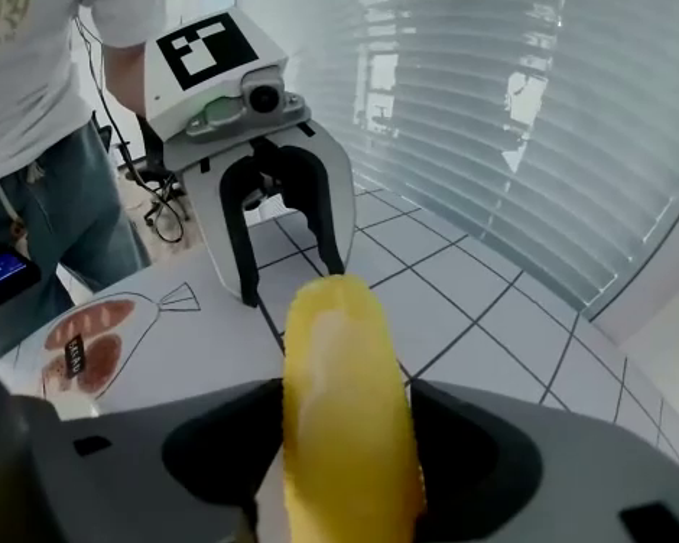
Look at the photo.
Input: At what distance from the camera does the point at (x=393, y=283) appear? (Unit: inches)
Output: It's roughly 6.5 in from the lens.
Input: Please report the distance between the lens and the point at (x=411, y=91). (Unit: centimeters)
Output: I'd say 22.6 cm.
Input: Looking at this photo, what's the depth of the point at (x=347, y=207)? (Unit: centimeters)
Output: Depth: 13.7 cm.
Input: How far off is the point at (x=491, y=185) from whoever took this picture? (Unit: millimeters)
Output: The point at (x=491, y=185) sits about 197 mm away.
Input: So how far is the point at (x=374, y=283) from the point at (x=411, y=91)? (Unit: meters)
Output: It comes to 0.256 m.
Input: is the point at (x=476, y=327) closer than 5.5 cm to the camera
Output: no
